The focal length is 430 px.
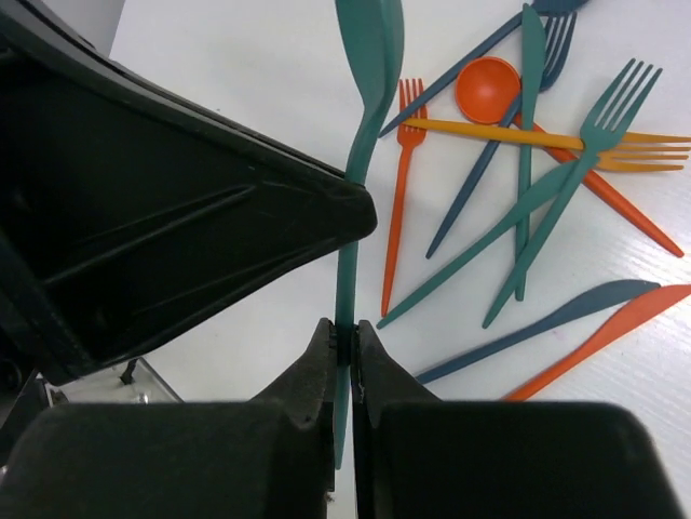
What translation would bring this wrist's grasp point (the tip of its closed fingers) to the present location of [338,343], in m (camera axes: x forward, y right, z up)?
(-0.018, -0.002, -0.002)

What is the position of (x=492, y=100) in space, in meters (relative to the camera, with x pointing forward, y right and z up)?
(0.280, 0.094, 0.108)

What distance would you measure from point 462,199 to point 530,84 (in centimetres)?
8.2

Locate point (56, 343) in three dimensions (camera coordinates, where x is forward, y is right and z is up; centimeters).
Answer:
(8.6, -6.0, -1.7)

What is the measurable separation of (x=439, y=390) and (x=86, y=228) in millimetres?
267

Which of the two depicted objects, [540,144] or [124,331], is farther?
[540,144]

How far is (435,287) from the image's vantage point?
12.11 inches

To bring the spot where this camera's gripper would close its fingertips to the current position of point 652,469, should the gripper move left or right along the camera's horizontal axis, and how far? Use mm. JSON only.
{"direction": "right", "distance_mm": 24}

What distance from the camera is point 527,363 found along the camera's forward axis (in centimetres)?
27.9

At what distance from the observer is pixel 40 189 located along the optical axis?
0.086m

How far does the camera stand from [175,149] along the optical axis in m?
0.093

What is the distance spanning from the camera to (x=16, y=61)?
0.244 ft

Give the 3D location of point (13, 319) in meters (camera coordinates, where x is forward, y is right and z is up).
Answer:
(0.082, -0.066, -0.011)

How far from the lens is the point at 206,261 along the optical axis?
0.344 ft

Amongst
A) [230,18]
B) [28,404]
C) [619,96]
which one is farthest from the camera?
[230,18]

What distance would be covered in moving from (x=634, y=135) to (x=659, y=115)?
2.2 centimetres

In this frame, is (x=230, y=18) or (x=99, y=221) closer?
(x=99, y=221)

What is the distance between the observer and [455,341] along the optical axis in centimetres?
30.3

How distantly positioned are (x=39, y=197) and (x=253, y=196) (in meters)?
0.044

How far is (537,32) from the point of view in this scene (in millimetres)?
261

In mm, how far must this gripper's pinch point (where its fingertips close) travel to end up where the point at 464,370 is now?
179

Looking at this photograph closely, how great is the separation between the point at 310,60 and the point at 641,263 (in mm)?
295

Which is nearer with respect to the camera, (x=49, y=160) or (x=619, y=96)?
(x=49, y=160)

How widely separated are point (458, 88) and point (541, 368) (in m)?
0.194

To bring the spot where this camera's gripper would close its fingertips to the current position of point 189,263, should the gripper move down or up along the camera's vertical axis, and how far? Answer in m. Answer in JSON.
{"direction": "up", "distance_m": 0.023}

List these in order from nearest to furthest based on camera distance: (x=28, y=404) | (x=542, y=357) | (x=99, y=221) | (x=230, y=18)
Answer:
(x=99, y=221) < (x=542, y=357) < (x=28, y=404) < (x=230, y=18)

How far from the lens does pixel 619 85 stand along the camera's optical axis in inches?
9.76
